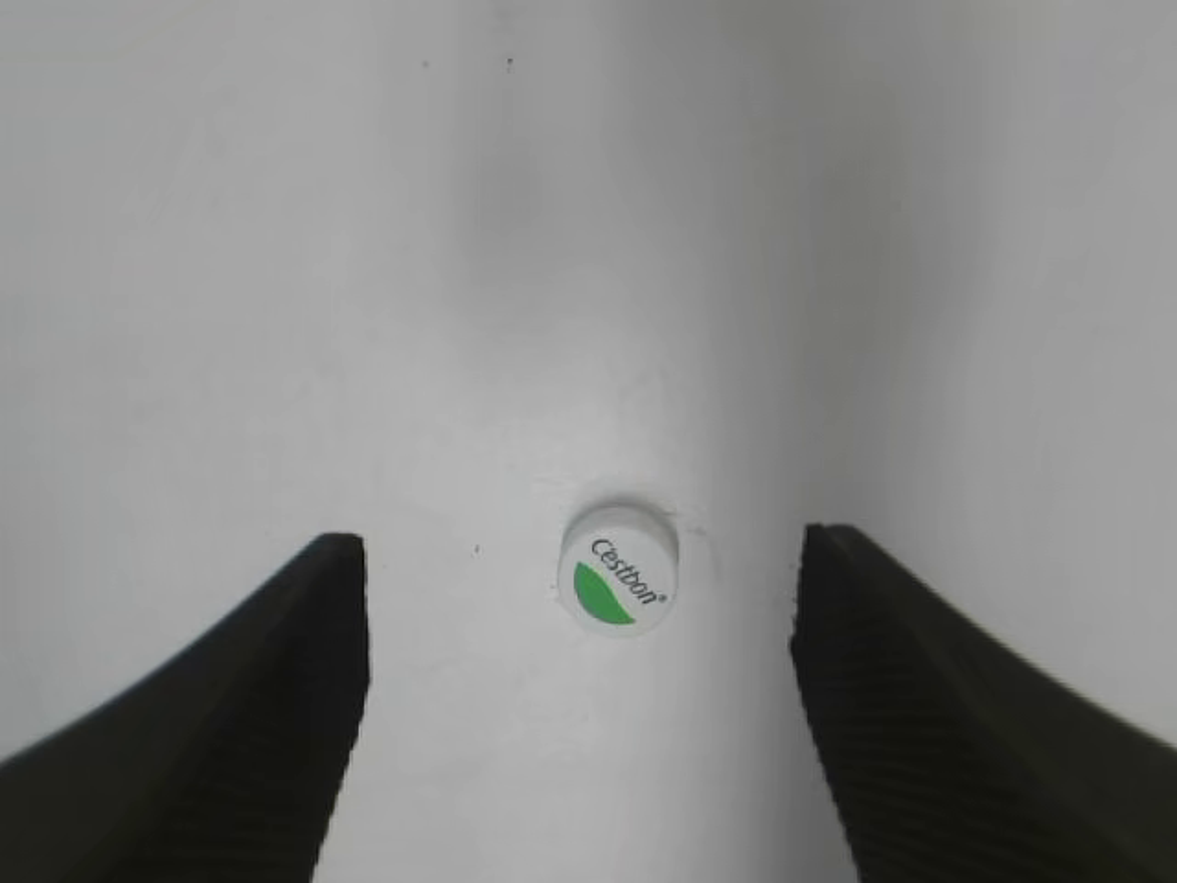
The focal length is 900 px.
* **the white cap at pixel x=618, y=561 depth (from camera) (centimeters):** 22.1
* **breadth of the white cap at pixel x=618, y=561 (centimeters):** 2.9
